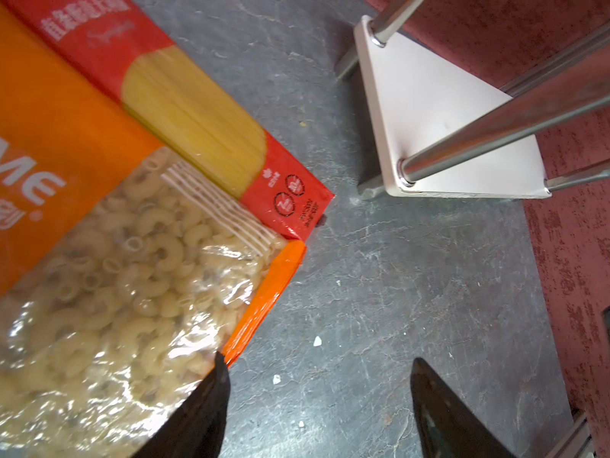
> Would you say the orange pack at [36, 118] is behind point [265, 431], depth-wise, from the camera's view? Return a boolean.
False
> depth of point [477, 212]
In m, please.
Approx. 0.462 m
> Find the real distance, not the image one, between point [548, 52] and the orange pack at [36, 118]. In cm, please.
Approx. 88.3 cm
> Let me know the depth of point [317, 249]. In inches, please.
Approx. 10.7 in
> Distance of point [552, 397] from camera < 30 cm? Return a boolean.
False
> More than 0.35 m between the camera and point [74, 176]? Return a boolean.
False
